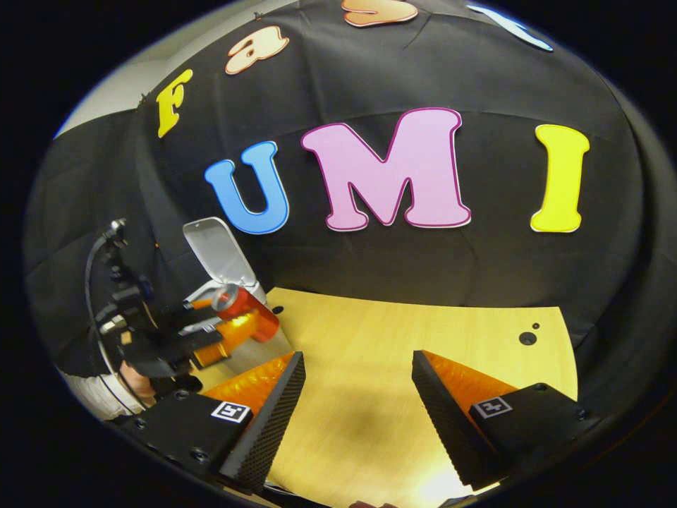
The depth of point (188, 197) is 808 millimeters.
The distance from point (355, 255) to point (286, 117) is 470 millimeters.
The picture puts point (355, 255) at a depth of 637 millimeters.
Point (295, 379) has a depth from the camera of 115 millimeters.
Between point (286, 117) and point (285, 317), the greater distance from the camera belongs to point (285, 317).
